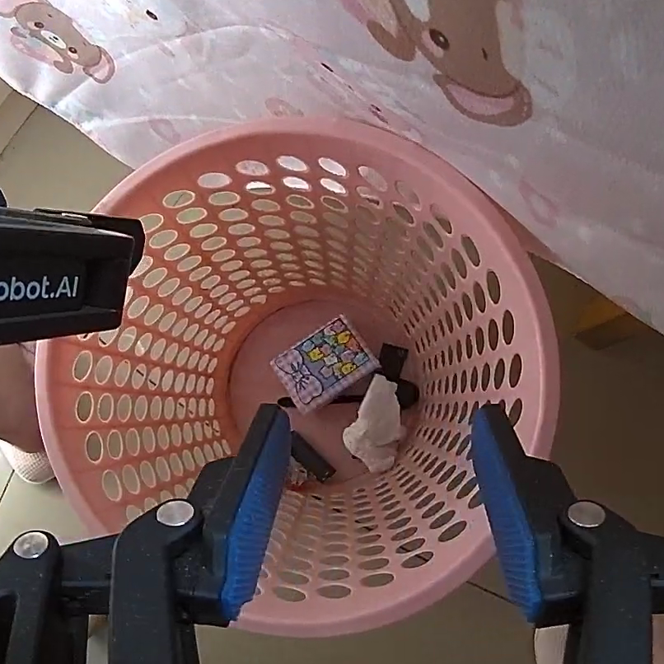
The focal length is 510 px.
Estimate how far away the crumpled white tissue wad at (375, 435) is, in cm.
42.0
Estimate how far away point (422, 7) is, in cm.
9.6
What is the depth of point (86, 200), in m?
0.455
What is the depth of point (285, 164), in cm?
25.8
